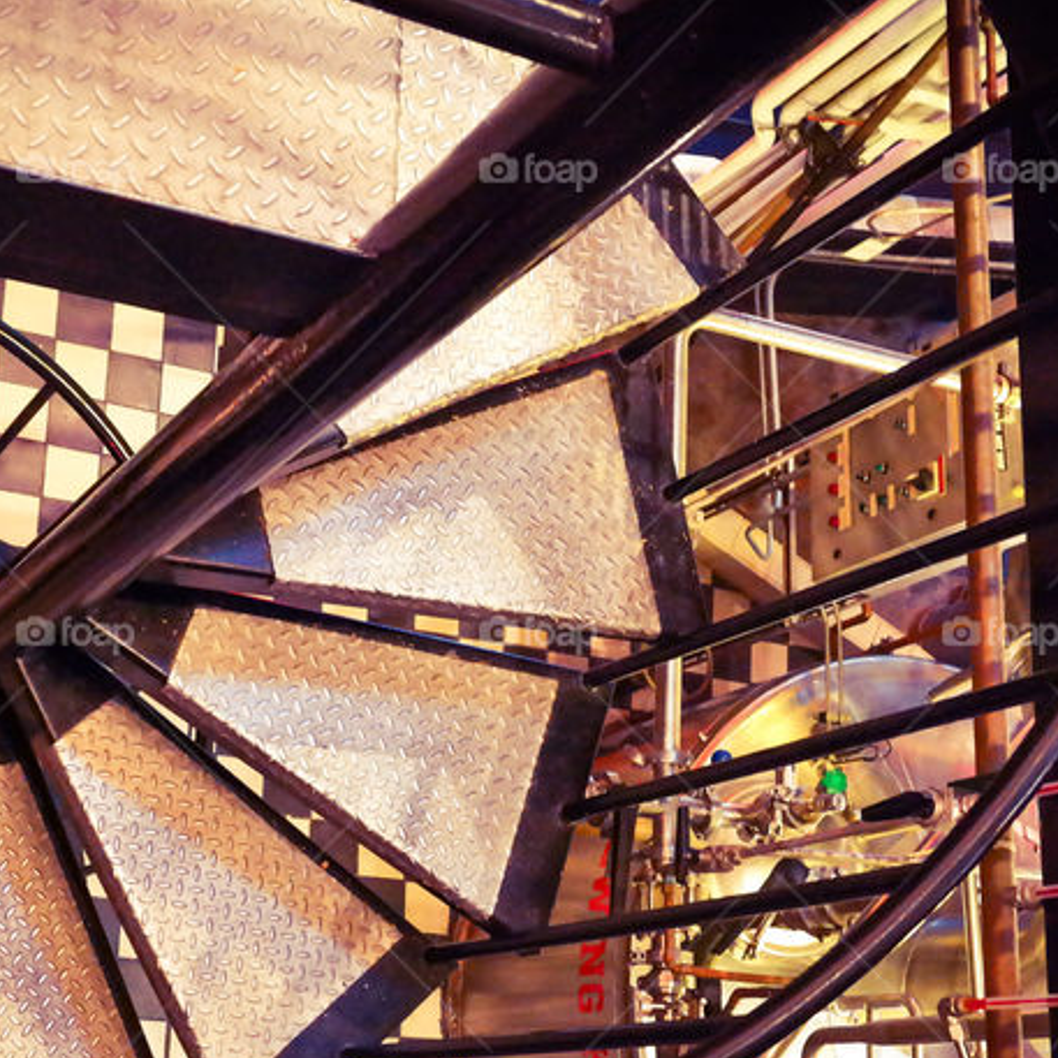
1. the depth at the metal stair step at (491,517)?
2.94 m
